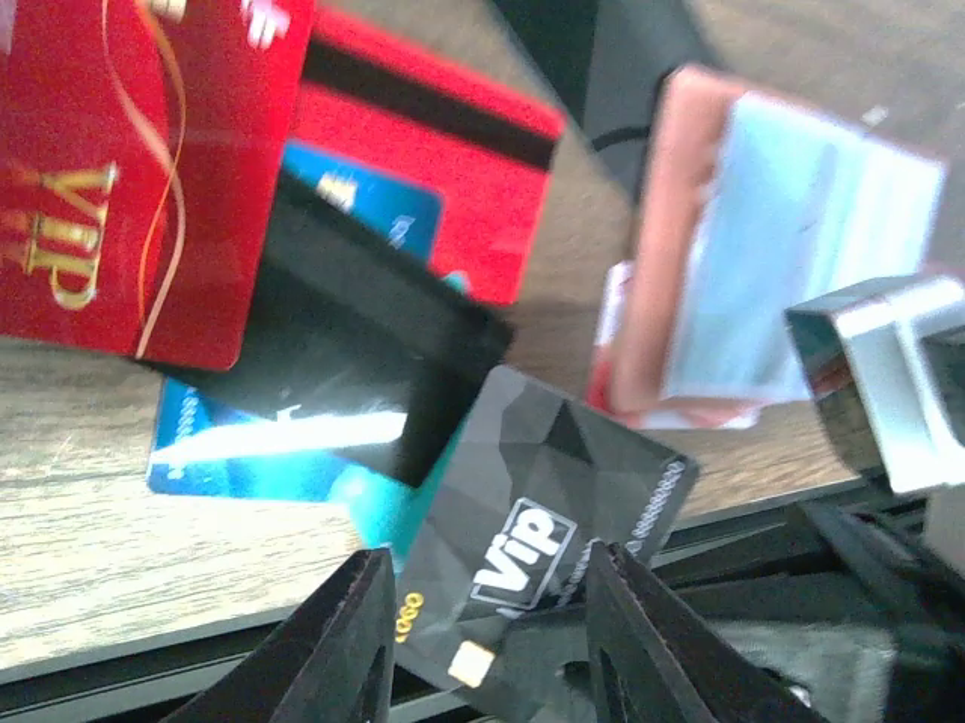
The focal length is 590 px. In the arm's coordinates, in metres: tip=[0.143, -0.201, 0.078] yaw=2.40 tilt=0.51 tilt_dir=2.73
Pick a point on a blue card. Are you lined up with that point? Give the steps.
Blue card: at (400, 210)
Where the gripper would land: (366, 435)
Error right in the picture ≈ 0.013 m
Error up in the picture ≈ 0.057 m
Picture right, in the arm's axes = (cos(yaw), sin(yaw)) = (cos(2.40), sin(2.40)) = (-0.737, 0.675)
Picture up, in the arm's axes = (-sin(yaw), cos(yaw)) = (-0.675, -0.737)
Move = error right × picture right + error up × picture up = 0.013 × (-0.737, 0.675) + 0.057 × (-0.675, -0.737) = (-0.048, -0.033) m
Goal = tip + move = (0.143, -0.201) + (-0.048, -0.033) = (0.095, -0.234) m
Length of the move = √((-0.048)² + (-0.033)²) = 0.058 m
Lined up (within 0.02 m)? 0.058 ≥ 0.02, so no
